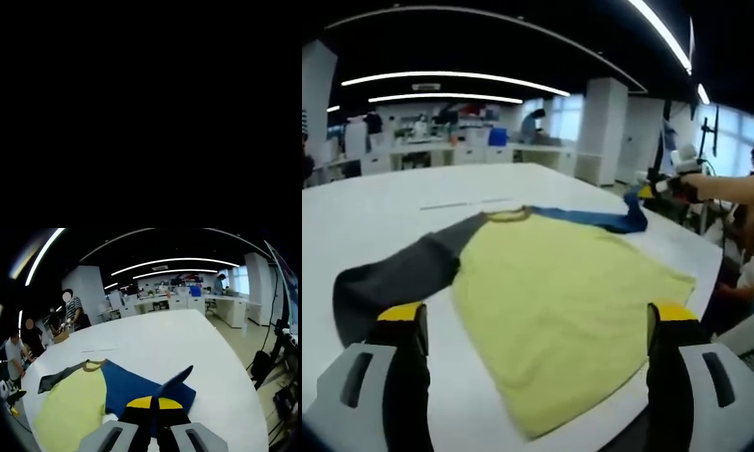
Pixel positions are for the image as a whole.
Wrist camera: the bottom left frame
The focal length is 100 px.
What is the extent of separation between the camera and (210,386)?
18.9 cm

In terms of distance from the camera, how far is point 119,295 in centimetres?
225.1

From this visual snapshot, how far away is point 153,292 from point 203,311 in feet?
11.679

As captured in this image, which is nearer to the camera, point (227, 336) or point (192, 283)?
point (227, 336)

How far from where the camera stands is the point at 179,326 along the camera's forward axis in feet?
1.716

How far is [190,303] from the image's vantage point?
6.397 feet

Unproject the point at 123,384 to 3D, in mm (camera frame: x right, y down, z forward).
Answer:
(-70, 116, 249)

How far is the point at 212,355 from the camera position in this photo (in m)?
0.277

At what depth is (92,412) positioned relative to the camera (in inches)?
7.02

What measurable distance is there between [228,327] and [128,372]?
2716mm

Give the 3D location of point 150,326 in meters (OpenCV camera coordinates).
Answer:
(0.010, -0.078, 0.598)

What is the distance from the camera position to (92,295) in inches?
99.56

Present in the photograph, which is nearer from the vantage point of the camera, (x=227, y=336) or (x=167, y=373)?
(x=167, y=373)

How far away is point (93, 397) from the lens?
221mm

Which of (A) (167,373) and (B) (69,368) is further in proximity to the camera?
(B) (69,368)

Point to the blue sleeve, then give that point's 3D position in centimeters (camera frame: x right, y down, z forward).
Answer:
(143,387), at (-1.5, 11.3, 22.9)

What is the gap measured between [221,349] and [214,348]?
28 mm

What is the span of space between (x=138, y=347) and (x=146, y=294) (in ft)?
16.703
